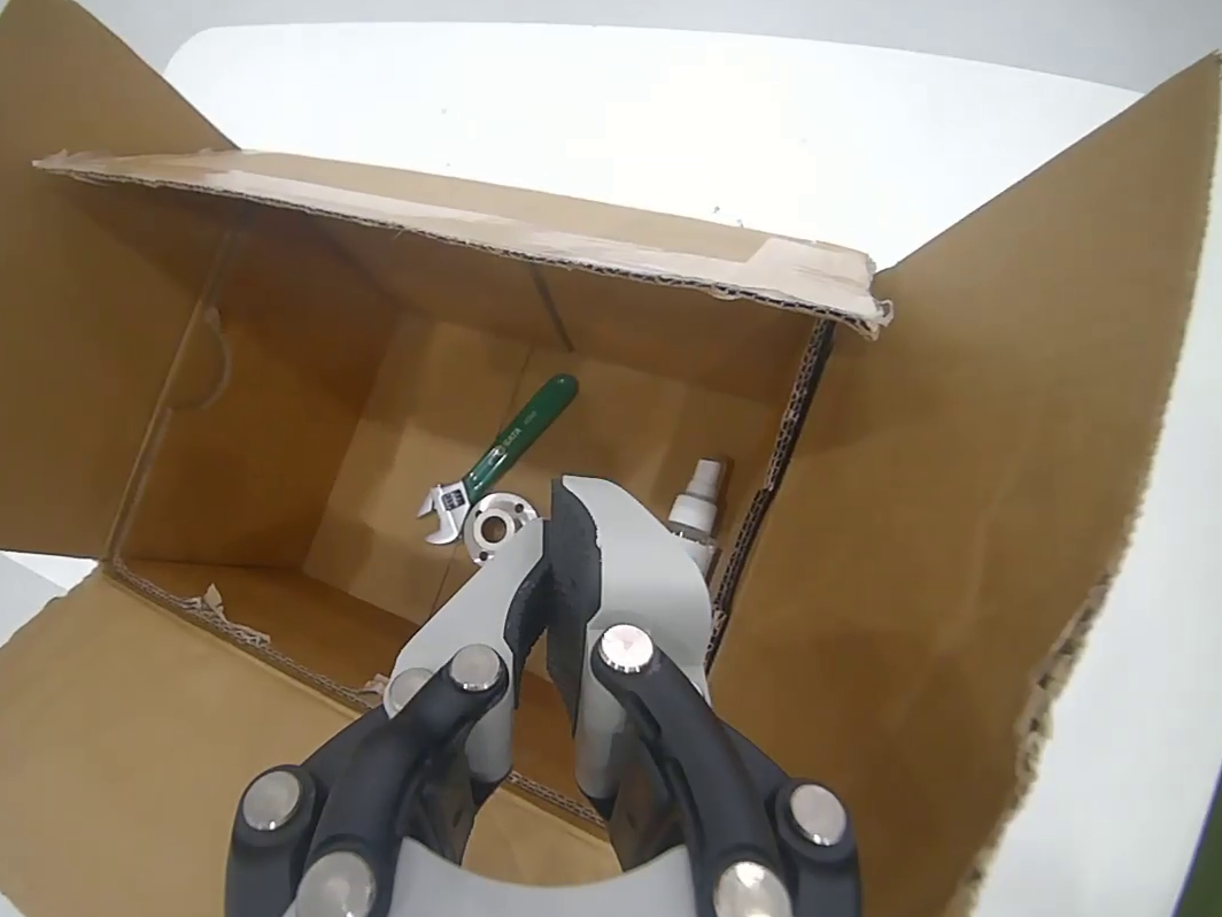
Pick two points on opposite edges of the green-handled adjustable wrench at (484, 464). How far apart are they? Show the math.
Real size ≈ 13.3 cm
Opposite edges: (439, 520), (559, 375)
Size in the image = √((559 − 439)² + (520 − 375)²) = 188 px
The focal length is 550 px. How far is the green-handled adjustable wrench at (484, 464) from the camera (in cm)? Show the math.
Depth = focal length × real size ÷ size in the image = 550 × 13.3 ÷ 188 = 38.9 cm
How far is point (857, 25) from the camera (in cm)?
40.0
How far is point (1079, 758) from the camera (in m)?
0.29
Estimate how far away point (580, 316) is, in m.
0.33
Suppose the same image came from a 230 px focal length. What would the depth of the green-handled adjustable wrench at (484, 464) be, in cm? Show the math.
Depth = focal length × real size ÷ size in the image = 230 × 13.3 ÷ 188 = 16.3 cm
